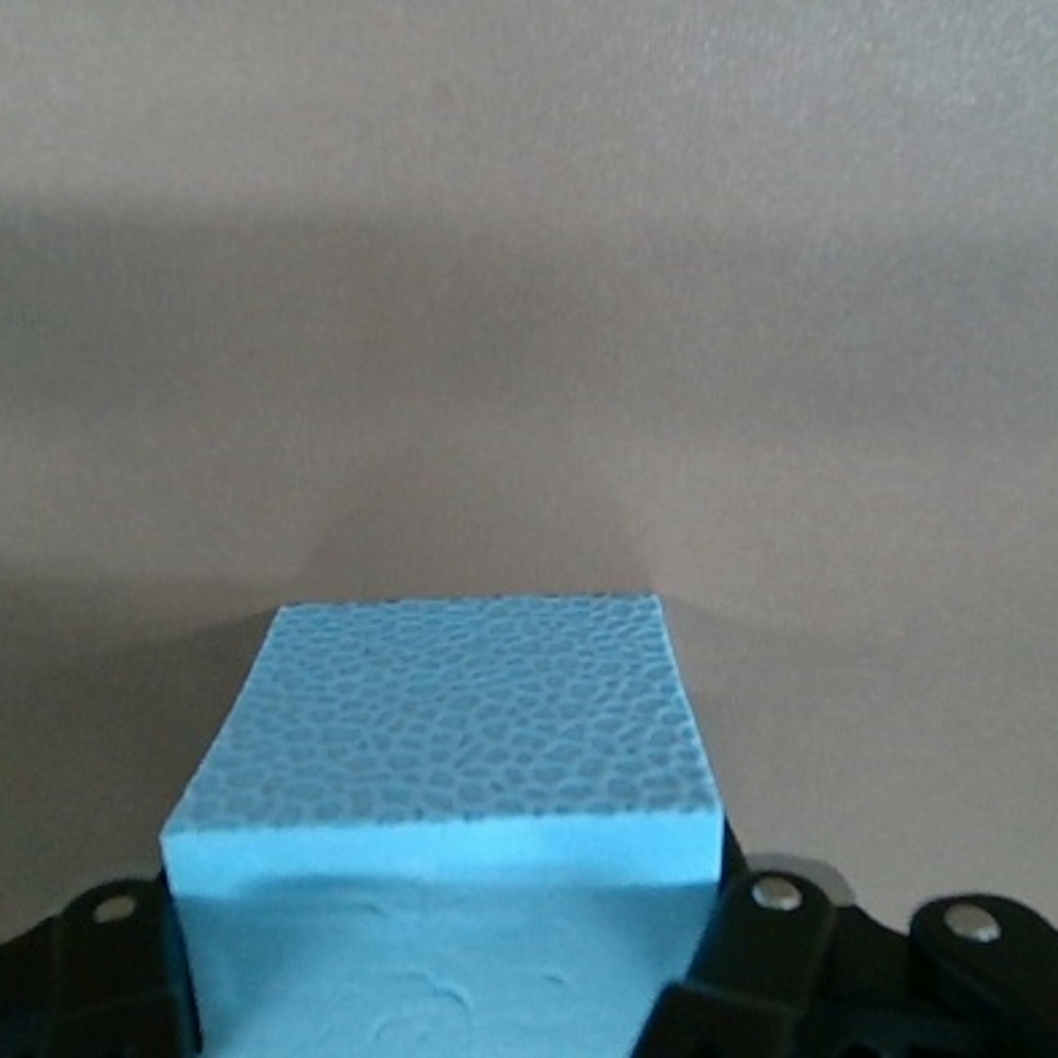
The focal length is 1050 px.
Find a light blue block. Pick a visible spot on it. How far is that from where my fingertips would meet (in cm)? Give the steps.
Where the fingertips would meet: at (471, 795), depth ≈ 16.4 cm
Light blue block: at (445, 827), depth ≈ 10.4 cm
Forward = object depth − fingertip depth = 10.4 − 16.4 = -6.0 cm
Right of the fingertips ≈ 0.1 cm
Down from the fingertips ≈ -1.8 cm
Straight-line distance = √(forward² + right² + down²) = √((-6.0)² + 0.1² + (-1.8)²) = 6.3 cm
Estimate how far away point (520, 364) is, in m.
0.155
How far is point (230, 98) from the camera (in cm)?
14.5
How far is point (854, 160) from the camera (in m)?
0.150
